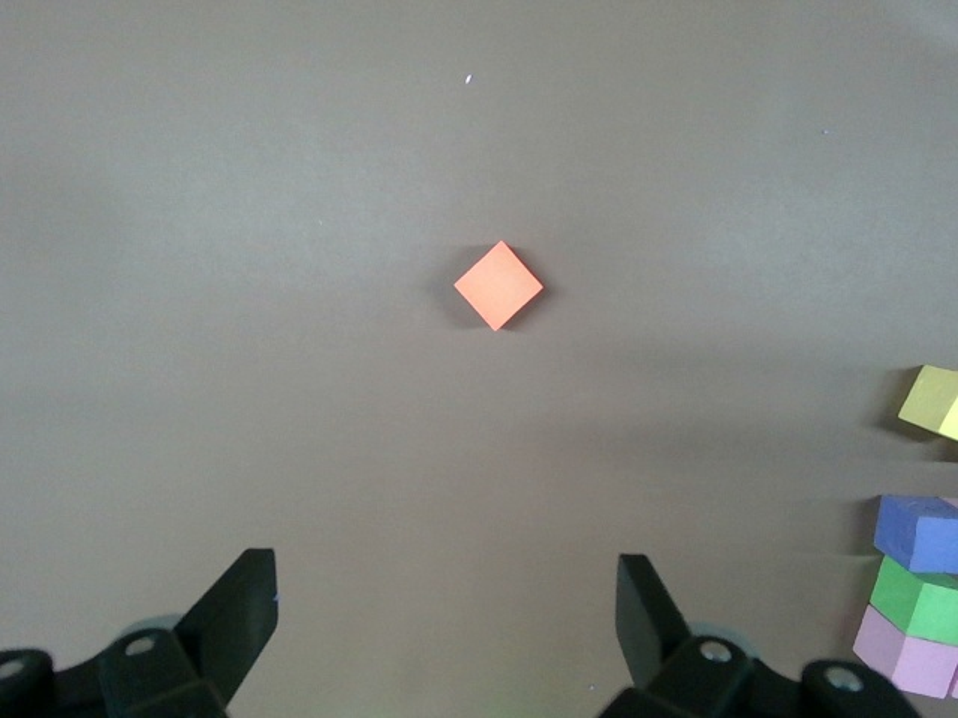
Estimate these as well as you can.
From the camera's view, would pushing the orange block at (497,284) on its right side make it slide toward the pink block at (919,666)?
no
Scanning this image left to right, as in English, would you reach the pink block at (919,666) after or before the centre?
after
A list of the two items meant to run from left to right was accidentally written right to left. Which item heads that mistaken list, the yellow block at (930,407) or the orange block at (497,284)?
the yellow block
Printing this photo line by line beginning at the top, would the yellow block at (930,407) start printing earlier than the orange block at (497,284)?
no
